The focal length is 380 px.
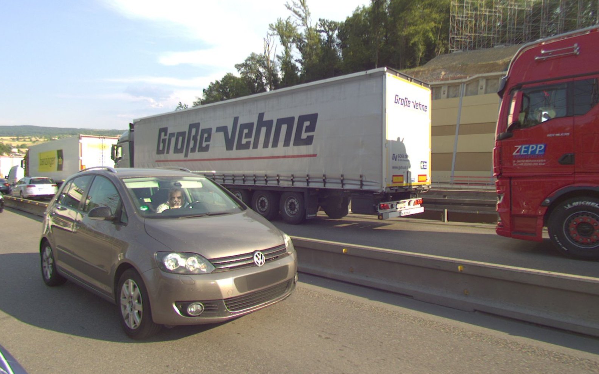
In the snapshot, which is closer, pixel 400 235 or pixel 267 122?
pixel 400 235

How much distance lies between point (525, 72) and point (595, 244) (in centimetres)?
306

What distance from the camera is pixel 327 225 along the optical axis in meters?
11.2

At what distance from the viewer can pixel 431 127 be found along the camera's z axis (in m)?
10.7

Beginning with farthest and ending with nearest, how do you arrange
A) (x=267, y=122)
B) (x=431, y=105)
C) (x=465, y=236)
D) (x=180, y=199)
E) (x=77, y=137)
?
(x=77, y=137)
(x=267, y=122)
(x=431, y=105)
(x=465, y=236)
(x=180, y=199)

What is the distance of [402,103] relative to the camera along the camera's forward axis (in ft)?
30.7

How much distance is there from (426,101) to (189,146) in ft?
29.4

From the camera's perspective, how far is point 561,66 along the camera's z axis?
6.35 m

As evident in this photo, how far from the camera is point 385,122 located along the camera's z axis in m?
8.87

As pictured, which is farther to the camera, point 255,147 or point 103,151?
point 103,151

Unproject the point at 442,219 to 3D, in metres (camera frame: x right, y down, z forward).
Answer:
(4.64, 1.01, 12.30)

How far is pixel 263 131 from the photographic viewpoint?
11.8 metres

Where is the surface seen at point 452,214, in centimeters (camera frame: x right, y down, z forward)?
(487, 85, 1205)

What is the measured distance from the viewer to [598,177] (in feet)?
19.8

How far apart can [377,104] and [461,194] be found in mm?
4086

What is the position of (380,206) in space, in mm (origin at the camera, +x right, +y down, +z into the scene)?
(2008, 457, 9426)

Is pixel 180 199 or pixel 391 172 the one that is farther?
pixel 391 172

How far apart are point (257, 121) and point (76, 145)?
17154 mm

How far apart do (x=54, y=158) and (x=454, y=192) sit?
27.4m

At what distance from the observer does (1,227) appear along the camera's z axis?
11.6m

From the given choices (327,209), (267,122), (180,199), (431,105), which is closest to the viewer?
(180,199)

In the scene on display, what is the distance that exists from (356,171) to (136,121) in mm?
12525

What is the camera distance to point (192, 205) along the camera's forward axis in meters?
5.35
